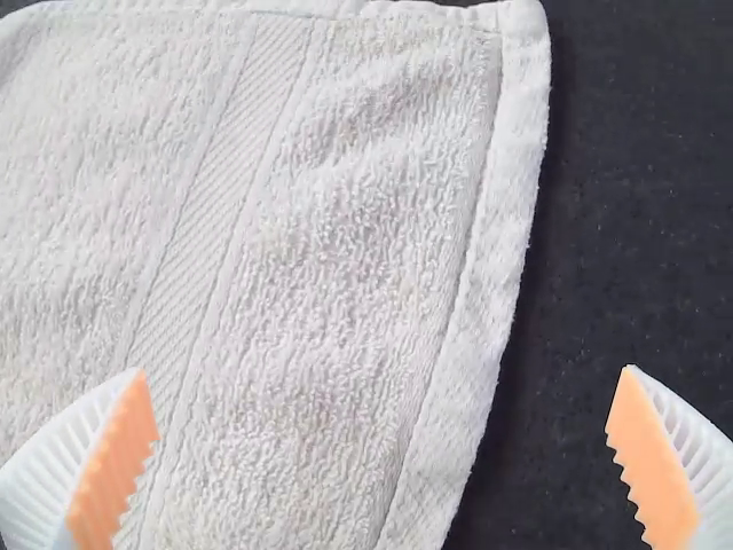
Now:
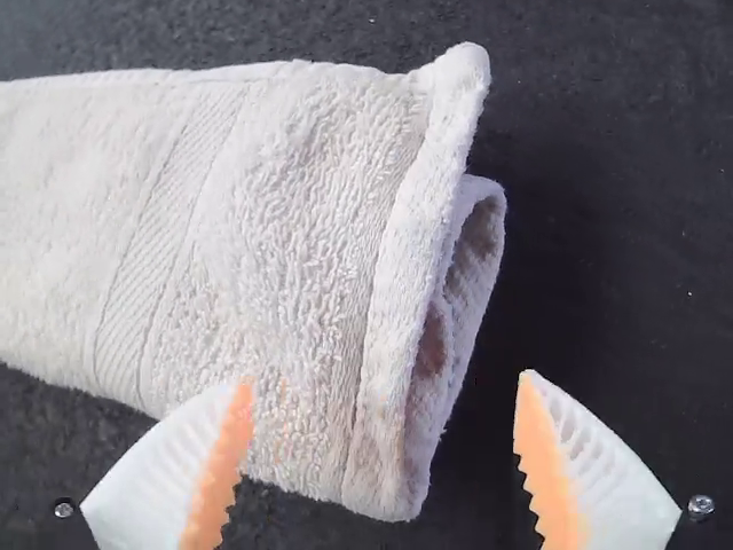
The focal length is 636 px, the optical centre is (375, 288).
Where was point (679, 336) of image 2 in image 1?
out of view
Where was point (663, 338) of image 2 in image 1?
out of view
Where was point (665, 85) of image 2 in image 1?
out of view
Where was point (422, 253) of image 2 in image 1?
moved
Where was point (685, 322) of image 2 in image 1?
out of view
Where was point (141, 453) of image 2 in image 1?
on the gripper
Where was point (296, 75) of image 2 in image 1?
moved
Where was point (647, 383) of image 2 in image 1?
out of view
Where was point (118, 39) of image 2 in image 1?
out of view
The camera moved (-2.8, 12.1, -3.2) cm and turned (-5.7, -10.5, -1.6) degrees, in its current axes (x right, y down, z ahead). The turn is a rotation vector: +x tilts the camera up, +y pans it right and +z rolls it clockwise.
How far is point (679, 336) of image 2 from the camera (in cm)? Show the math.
Match in image 1: out of view, so can't triangulate
Depth by eye ≈ 13.3 cm
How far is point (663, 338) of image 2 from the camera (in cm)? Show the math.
Match in image 1: out of view, so can't triangulate
Depth by eye ≈ 13.4 cm
